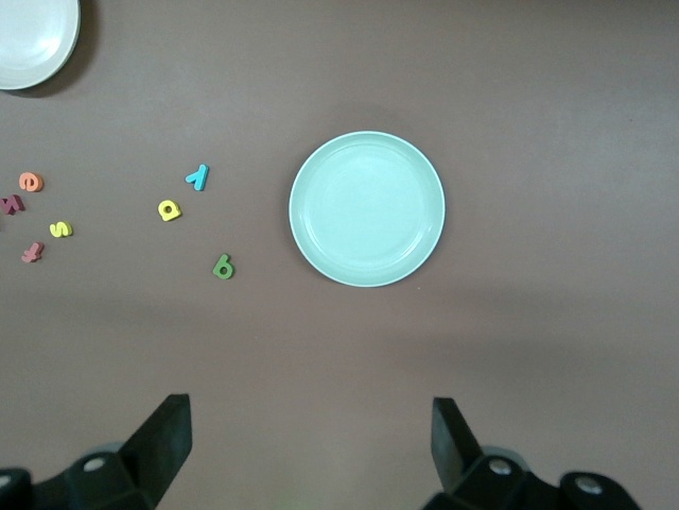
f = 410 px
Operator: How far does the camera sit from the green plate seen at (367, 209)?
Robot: about 543 mm
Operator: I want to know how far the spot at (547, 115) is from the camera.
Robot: about 521 mm
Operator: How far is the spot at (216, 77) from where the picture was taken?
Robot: about 524 mm
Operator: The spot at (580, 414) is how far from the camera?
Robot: about 589 mm
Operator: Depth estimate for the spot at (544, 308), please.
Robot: about 564 mm
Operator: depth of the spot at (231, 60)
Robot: about 520 mm
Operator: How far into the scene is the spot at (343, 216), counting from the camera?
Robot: about 545 mm
